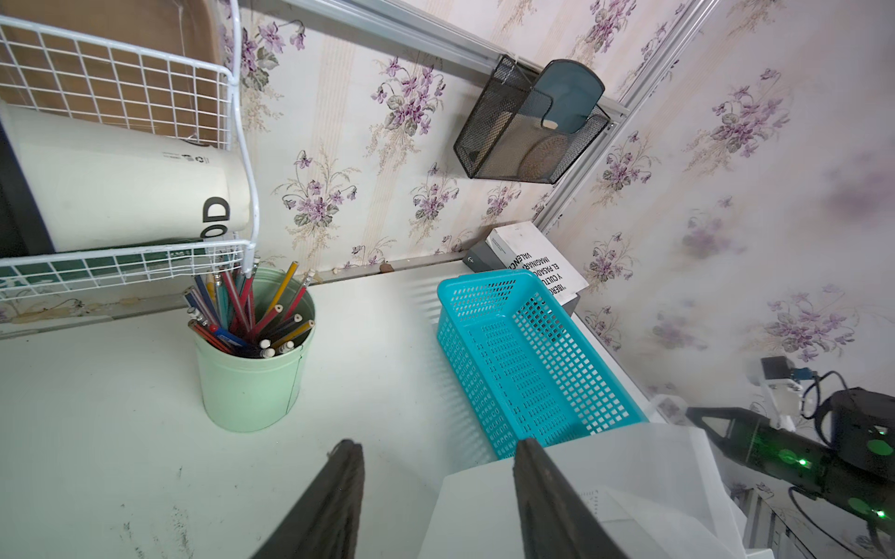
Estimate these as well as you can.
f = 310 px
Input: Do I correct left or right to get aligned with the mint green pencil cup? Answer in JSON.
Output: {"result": "left"}
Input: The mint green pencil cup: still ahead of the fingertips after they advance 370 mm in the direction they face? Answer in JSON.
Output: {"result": false}
